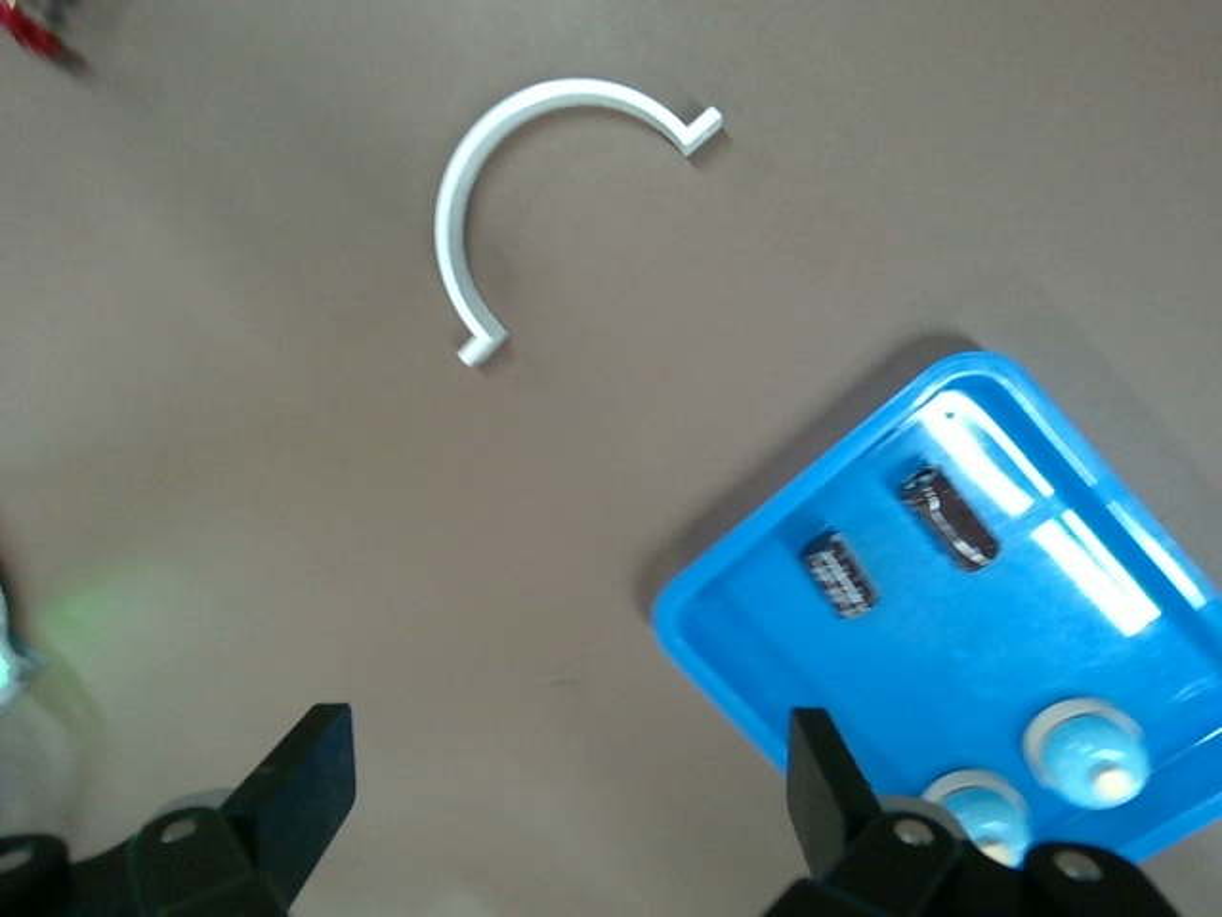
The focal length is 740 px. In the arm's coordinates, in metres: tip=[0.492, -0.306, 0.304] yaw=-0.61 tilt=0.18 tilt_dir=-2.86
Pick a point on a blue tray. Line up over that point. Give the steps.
Blue tray: pixel (1089, 606)
Spot straight below the gripper: (656, 454)
Gap right in the picture ≈ 0.268 m
Gap up in the picture ≈ -0.095 m
Picture right, in the arm's axes = (cos(yaw), sin(yaw)) = (cos(-0.61), sin(-0.61)) = (0.820, -0.573)
Picture up, in the arm's axes = (-sin(yaw), cos(yaw)) = (0.573, 0.820)
Move = gap right × picture right + gap up × picture up = 0.268 × (0.820, -0.573) + (-0.095) × (0.573, 0.820) = (0.165, -0.231) m
Target = tip + move = (0.492, -0.306) + (0.165, -0.231) = (0.657, -0.537) m
Length of the move = √(0.165² + (-0.231)²) = 0.284 m
Lined up already (within 0.02 m)? 0.284 ≥ 0.02, so no
